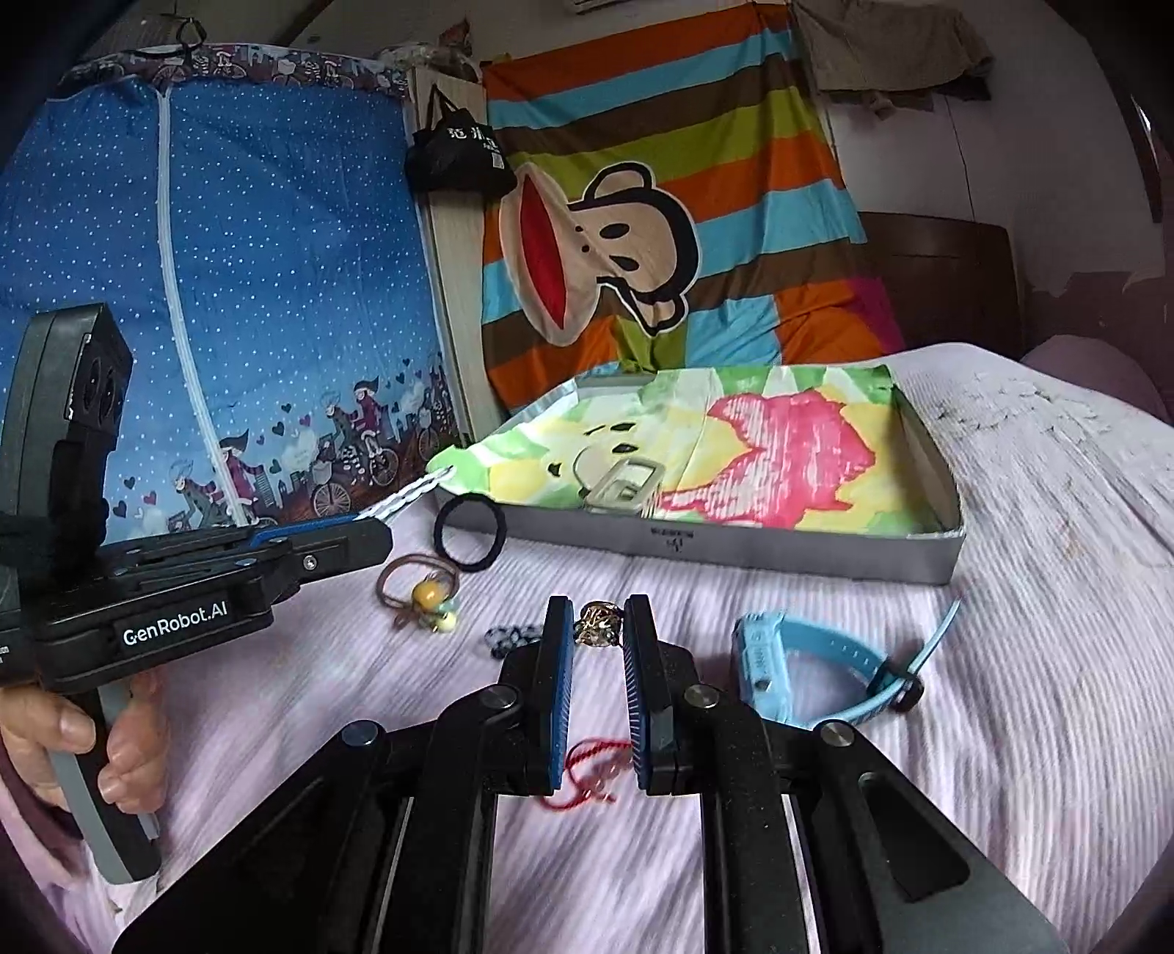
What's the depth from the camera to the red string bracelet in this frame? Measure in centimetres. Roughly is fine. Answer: 15 cm
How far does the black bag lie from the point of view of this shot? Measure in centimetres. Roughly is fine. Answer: 98 cm
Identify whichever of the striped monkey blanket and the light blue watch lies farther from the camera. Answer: the striped monkey blanket
